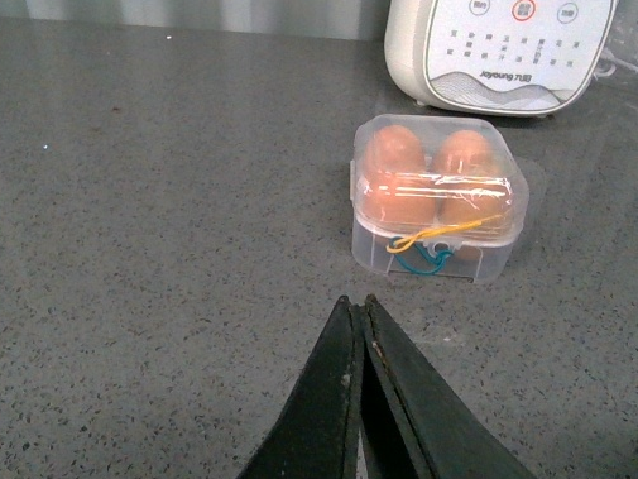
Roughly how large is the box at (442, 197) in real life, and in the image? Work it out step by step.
Actual size ≈ 10.3 cm
Opposite edges: (350, 187), (526, 206)
Size in the image = √((526 - 350)² + (206 - 187)²) = 177 px
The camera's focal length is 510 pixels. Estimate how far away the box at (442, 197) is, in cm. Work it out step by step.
Depth = focal length × actual size / size in the image = 510 × 10.3 / 177 = 29.7 cm
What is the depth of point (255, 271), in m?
0.307
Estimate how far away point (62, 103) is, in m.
0.495
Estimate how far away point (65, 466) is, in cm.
20.5
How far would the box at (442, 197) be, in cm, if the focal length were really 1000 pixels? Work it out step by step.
Depth = focal length × actual size / size in the image = 1000 × 10.3 / 177 = 58.2 cm
